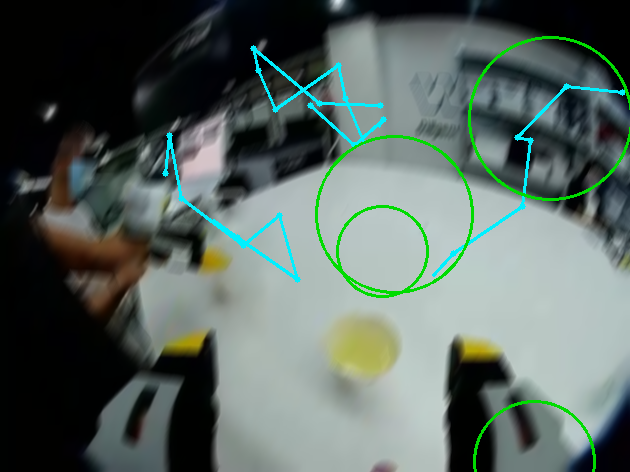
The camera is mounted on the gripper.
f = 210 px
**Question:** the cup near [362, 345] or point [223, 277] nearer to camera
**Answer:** cup near [362, 345]

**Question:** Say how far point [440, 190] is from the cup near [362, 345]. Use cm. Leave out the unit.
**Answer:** 72.1

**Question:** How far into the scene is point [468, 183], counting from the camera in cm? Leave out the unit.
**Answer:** 77.3

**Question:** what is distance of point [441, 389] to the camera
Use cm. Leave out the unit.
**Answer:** 17.5

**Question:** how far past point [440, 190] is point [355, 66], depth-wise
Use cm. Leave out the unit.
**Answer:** 124.4

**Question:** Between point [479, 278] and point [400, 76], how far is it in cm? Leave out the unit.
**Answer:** 284.3

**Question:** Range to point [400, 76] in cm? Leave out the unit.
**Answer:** 191.5

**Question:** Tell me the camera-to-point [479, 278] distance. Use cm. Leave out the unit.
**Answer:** 31.2

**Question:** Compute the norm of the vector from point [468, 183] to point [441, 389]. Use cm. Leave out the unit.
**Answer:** 92.0

